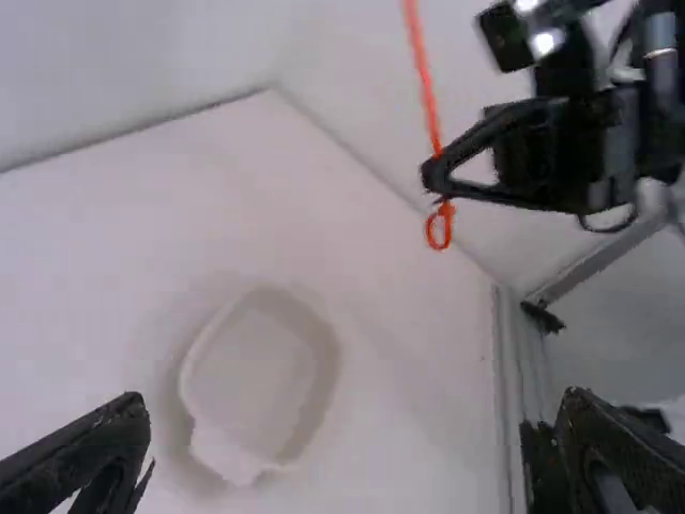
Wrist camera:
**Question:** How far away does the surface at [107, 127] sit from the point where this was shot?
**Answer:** 20.7 inches

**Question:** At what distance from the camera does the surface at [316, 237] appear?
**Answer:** 26.0 inches

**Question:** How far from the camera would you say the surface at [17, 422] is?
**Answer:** 11.4 inches

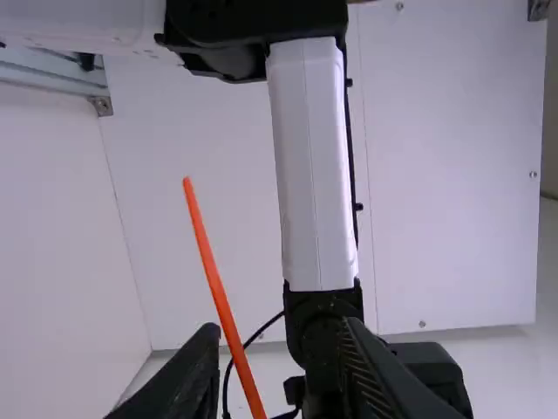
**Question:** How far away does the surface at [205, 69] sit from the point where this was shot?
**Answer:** 11.3 inches

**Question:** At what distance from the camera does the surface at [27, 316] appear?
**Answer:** 21.3 inches

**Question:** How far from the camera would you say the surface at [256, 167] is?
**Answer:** 31.4 inches

